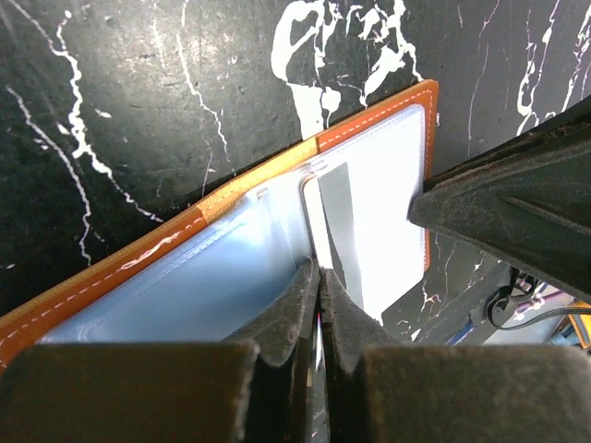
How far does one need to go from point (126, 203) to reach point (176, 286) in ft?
0.09

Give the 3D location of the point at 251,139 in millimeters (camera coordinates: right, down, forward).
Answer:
(-12, -23, 115)

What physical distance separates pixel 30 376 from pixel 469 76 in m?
0.17

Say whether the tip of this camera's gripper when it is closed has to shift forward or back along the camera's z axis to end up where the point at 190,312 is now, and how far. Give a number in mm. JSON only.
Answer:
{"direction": "back", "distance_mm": 26}

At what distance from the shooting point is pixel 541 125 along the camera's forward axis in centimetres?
14.3

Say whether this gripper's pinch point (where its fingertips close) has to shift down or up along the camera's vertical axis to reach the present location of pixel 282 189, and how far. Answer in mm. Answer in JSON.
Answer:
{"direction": "up", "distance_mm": 29}

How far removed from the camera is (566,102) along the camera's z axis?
0.23 m

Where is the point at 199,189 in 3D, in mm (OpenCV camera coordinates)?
(-26, -9, 113)

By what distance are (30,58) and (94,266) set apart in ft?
0.16

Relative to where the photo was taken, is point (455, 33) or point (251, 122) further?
point (455, 33)

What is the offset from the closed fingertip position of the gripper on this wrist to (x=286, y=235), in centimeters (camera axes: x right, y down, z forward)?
(-1.1, -1.4, -1.6)

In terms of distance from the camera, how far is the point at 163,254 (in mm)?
111

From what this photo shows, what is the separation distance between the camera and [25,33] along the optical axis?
0.248ft

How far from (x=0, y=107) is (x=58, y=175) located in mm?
17

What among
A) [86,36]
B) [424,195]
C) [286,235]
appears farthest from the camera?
[424,195]

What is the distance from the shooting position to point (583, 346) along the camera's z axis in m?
0.65

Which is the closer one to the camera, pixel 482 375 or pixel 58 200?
pixel 482 375

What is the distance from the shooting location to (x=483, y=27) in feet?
0.50

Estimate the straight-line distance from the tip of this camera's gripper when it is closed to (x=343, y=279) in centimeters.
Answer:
1.7

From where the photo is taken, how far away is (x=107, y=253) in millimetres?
106

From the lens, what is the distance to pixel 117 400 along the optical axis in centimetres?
3.2

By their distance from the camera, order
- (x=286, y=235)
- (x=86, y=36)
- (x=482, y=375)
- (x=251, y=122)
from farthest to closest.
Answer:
(x=286, y=235) > (x=251, y=122) > (x=86, y=36) > (x=482, y=375)

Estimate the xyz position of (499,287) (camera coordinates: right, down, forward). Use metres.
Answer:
(0.182, 0.059, 0.342)

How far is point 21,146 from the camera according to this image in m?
0.08

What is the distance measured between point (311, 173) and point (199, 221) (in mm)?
38

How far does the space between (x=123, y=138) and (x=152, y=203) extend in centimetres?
1.9

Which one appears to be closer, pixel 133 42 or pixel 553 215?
pixel 133 42
